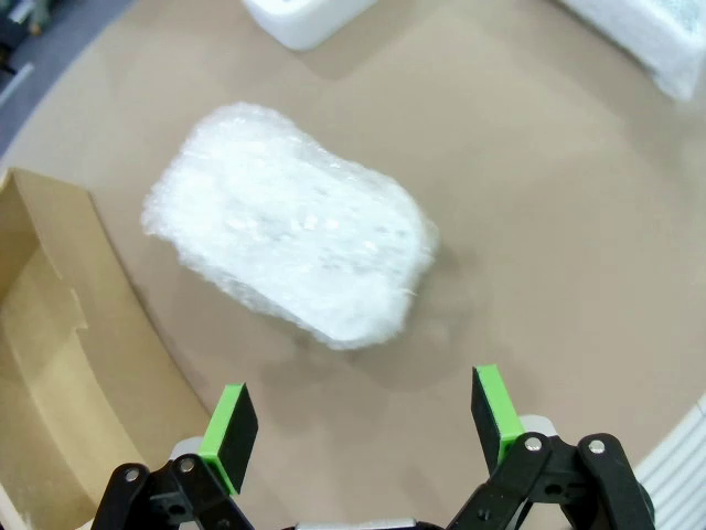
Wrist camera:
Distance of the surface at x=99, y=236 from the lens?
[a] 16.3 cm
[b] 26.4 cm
b

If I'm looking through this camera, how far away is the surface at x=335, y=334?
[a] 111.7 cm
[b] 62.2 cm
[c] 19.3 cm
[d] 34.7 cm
c

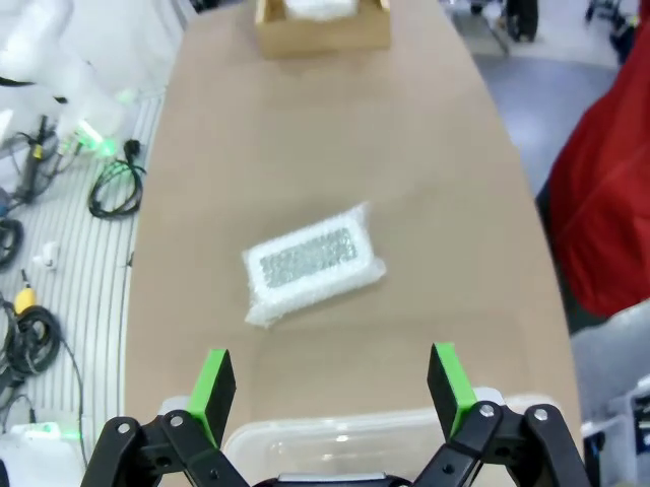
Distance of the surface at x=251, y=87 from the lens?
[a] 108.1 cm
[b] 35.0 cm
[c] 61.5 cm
c

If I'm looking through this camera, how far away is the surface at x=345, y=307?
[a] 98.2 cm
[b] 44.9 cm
b

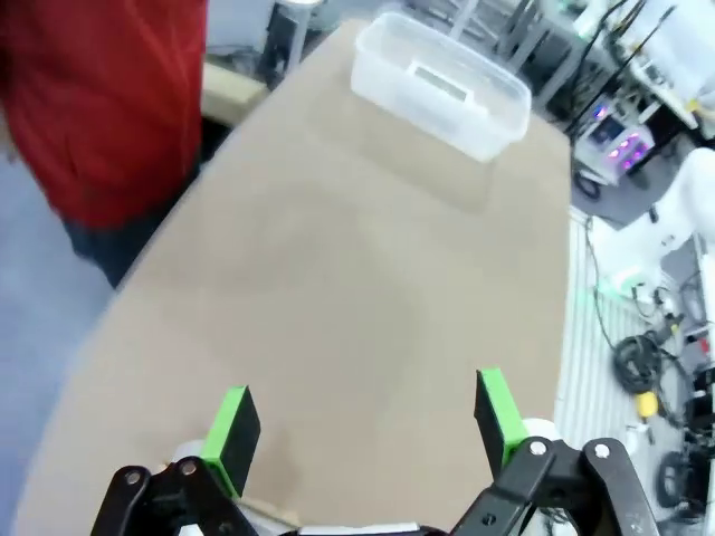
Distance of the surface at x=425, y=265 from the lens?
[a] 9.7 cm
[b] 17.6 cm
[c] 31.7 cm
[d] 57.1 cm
d

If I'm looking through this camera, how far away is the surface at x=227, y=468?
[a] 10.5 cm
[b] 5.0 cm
a

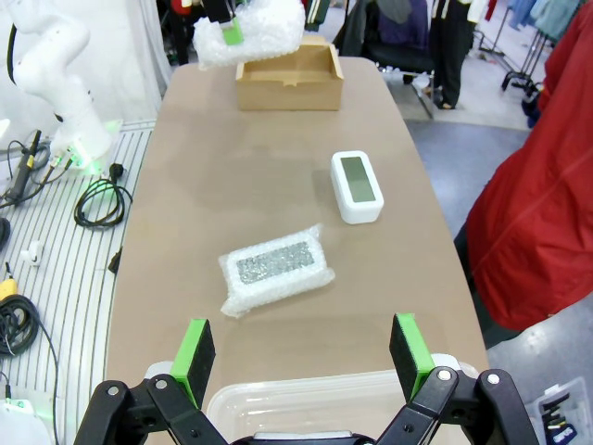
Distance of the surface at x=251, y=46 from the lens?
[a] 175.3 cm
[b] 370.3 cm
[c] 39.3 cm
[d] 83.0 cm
c

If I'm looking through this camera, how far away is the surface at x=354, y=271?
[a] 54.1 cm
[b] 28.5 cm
a

